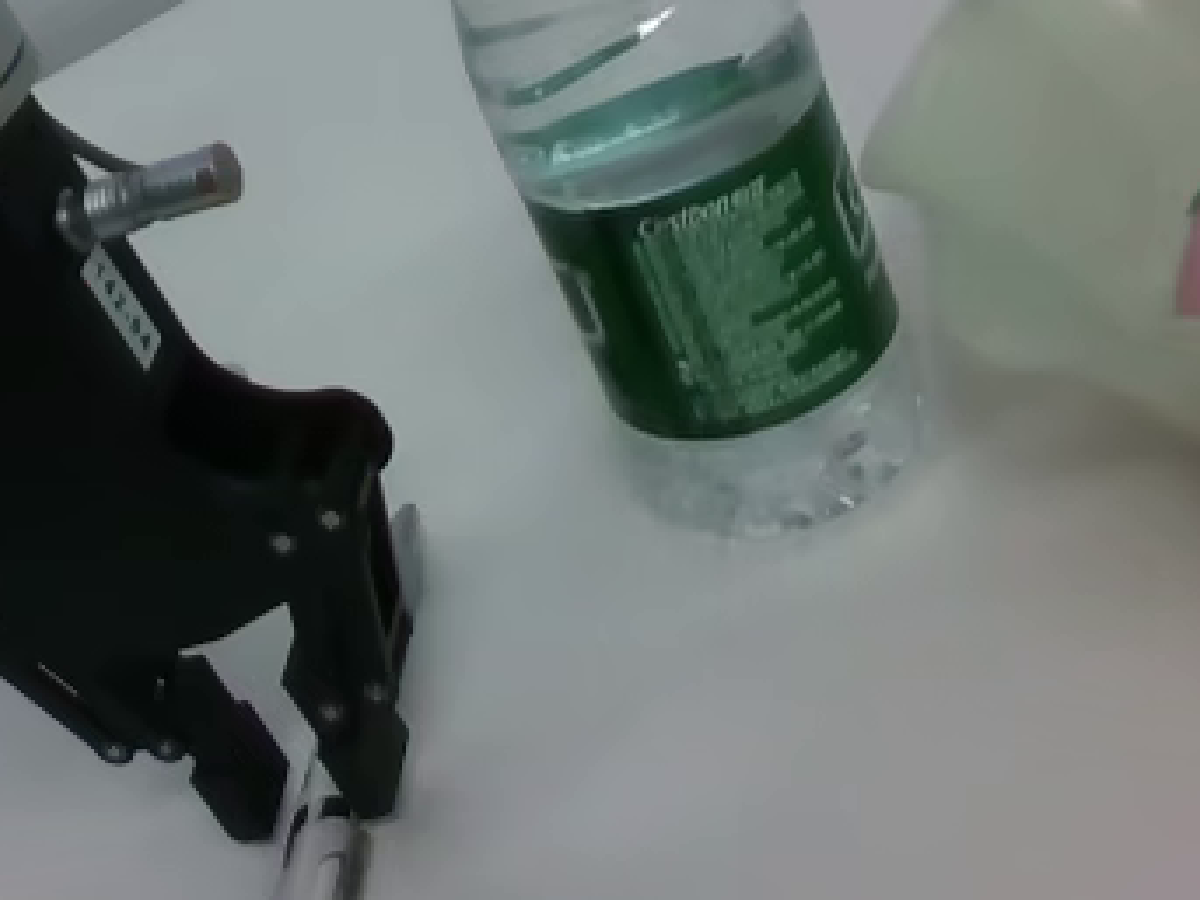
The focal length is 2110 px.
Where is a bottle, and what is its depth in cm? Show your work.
Position in the image: (634, 33)
Endpoints: (487, 117), (799, 13)
Apparent size = √((799 - 487)² + (117 - 13)²) = 329 px
Real size ≈ 5.7 cm
Depth = focal length · real size / apparent size = 2110 · 5.7 / 329 = 36.6 cm
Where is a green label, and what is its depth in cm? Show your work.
Position in the image: (736, 299)
Endpoints: (586, 339), (874, 232)
Apparent size = √((874 - 586)² + (339 - 232)²) = 307 px
Real size ≈ 5.6 cm
Depth = focal length · real size / apparent size = 2110 · 5.6 / 307 = 38.5 cm
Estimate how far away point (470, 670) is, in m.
0.413
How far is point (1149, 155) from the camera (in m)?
0.431
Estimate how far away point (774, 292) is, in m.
0.377
